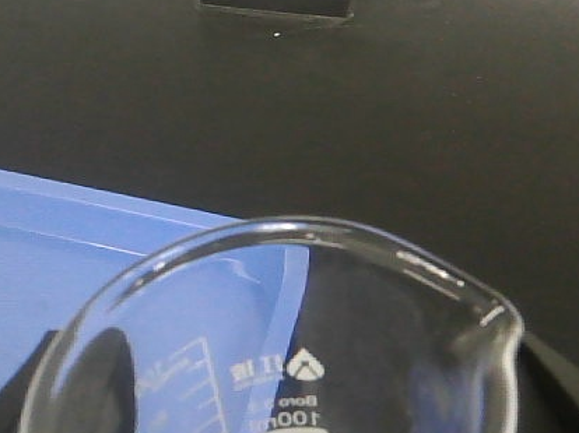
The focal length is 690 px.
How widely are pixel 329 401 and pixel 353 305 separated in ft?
0.058

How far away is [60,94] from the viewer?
580mm

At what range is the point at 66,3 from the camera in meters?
0.678

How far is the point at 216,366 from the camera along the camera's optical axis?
12.3 centimetres

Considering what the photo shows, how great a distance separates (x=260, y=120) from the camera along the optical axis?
563mm

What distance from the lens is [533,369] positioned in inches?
3.96

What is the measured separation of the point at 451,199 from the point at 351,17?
25.6cm

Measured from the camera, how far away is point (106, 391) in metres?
0.103

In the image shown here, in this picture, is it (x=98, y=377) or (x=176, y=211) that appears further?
(x=176, y=211)

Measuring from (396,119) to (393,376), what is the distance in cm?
47.4

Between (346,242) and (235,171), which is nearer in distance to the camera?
(346,242)

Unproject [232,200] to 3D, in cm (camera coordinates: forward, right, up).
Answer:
(50.0, -4.1, 1.2)

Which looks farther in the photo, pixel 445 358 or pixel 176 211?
pixel 176 211

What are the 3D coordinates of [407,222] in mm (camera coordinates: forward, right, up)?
(490, 84, -4)

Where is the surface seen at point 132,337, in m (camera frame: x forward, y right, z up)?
(0.110, -0.025, -0.019)

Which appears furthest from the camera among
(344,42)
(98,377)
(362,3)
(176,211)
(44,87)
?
(362,3)

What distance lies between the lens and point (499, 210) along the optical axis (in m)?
0.501

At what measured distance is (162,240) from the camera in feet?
1.454

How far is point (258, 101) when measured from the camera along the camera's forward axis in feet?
1.905

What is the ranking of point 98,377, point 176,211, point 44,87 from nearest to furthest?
point 98,377 → point 176,211 → point 44,87

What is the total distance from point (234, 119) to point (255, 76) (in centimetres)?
6.2

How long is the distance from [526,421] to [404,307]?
0.026 meters

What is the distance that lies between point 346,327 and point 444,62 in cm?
55.3
